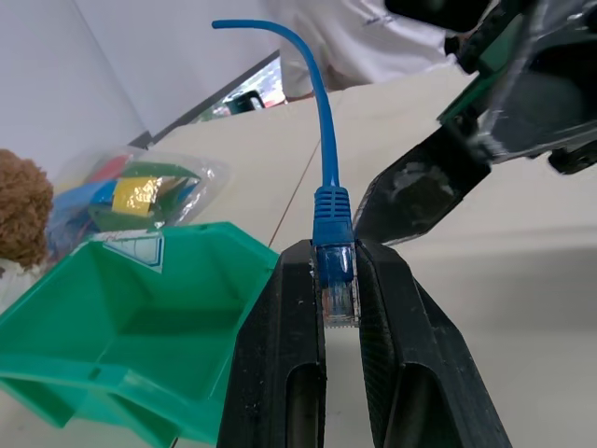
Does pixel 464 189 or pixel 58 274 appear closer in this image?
pixel 464 189

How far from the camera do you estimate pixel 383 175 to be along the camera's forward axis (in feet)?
0.427

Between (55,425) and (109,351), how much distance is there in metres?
0.055

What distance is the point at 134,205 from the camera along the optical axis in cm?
35.6

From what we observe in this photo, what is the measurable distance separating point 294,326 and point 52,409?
23.9 centimetres

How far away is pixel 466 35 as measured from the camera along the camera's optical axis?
0.418ft

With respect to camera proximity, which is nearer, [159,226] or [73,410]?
[73,410]

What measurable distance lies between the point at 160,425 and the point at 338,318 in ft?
0.503

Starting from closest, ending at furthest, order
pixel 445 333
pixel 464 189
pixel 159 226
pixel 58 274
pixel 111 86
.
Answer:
pixel 445 333, pixel 464 189, pixel 58 274, pixel 159 226, pixel 111 86

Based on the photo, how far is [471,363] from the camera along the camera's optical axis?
0.198 ft

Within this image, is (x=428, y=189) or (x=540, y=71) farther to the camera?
(x=428, y=189)

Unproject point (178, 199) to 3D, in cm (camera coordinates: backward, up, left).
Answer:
(-39.2, 2.7, 12.8)

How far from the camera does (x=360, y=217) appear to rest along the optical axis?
130 millimetres

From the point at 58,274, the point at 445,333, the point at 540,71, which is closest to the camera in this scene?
the point at 445,333

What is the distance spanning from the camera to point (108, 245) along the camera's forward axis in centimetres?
26.5

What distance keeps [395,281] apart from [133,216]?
0.325 meters

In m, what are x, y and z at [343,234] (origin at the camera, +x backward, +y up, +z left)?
(-0.096, -0.003, -0.012)

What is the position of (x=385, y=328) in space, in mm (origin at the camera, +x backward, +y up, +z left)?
(-64, -18, -15)

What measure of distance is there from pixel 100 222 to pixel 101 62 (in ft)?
1.755

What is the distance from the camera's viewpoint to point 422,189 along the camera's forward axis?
12.9 centimetres

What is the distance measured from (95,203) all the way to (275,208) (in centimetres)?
17.4

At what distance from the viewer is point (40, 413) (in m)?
0.219

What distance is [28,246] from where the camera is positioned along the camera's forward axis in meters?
0.238
